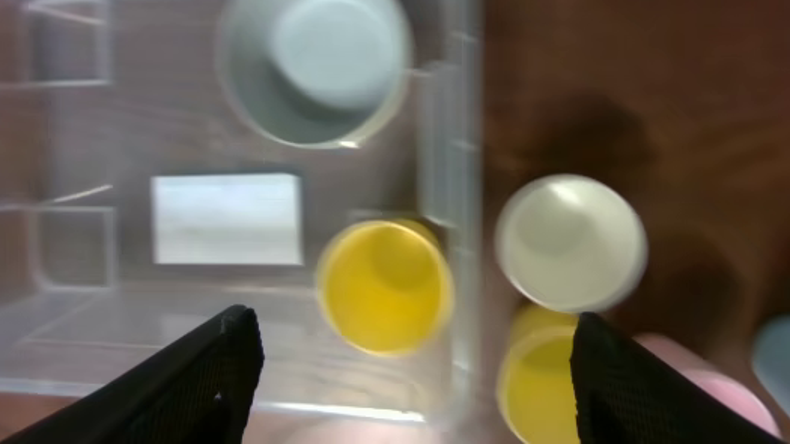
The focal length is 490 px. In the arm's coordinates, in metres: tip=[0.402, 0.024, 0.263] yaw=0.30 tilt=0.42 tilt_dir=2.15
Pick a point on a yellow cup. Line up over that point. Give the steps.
Yellow cup: pixel (384, 283)
Going straight down, the gripper lands at: (448, 234)
Offset right in the image ≈ -0.053 m
Offset up in the image ≈ -0.055 m
Image right, in the arm's axes = (cos(yaw), sin(yaw)) = (cos(0.30), sin(0.30)) = (0.955, 0.296)
Image up, in the arm's axes = (-sin(yaw), cos(yaw)) = (-0.296, 0.955)
Move = offset right × image right + offset up × image up = -0.053 × (0.955, 0.296) + (-0.055) × (-0.296, 0.955) = (-0.034, -0.068) m
New position = tip + move = (0.402, 0.024) + (-0.034, -0.068) = (0.368, -0.044) m
Distance to move = √((-0.034)² + (-0.068)²) = 0.076 m
Lined up to begin with (within 0.02 m)? 0.076 ≥ 0.02, so no
